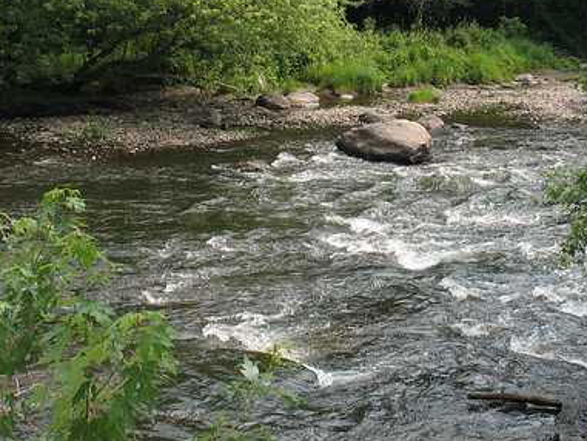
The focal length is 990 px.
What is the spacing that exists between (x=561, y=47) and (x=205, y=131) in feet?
79.6

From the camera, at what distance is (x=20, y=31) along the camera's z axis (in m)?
23.2

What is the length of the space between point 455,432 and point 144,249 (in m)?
6.20

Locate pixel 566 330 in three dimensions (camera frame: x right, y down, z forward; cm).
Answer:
(292, 118, 1062)

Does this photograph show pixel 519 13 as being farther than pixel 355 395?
Yes

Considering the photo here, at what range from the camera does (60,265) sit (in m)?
3.72

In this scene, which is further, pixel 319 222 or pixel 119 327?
pixel 319 222

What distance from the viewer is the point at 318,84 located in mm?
29750

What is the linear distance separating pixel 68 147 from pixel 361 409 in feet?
43.2

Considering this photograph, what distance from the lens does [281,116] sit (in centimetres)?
2506

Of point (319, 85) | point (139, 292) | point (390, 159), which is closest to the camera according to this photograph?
point (139, 292)

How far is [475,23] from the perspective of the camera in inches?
1485

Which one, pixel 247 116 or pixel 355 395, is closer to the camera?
pixel 355 395

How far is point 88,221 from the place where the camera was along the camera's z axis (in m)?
14.7

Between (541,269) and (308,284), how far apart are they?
3033 mm

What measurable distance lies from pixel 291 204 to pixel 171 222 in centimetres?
216

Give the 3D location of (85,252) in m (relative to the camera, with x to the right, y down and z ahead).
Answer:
(-0.77, 0.12, 3.65)

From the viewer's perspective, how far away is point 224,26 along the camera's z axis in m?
22.4

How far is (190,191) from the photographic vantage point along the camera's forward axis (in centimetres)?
1687

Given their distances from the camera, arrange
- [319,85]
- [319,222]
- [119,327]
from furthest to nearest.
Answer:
1. [319,85]
2. [319,222]
3. [119,327]

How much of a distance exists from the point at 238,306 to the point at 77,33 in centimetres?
1422

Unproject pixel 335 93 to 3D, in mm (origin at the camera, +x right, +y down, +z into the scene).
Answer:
(1243, -3801, 29293)

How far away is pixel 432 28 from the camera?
121 ft
